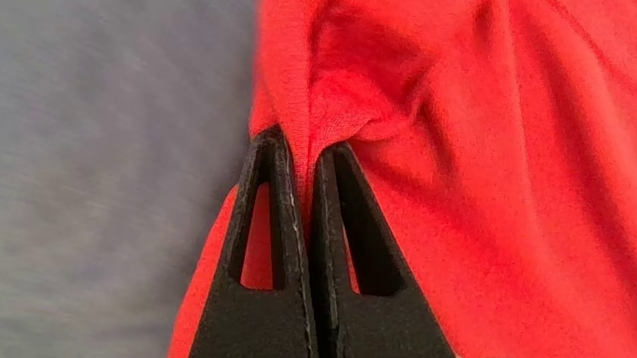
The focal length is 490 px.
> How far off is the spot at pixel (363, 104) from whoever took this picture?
roughly 137 millimetres
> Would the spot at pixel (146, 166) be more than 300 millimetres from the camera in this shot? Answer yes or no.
no
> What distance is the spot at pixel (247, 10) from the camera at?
roughly 135 millimetres
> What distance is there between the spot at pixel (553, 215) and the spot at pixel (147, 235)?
roughly 119 millimetres
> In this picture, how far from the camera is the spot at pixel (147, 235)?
roughly 133 millimetres
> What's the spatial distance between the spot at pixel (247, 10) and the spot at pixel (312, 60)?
roughly 24 millimetres
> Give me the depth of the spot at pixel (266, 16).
roughly 128 millimetres
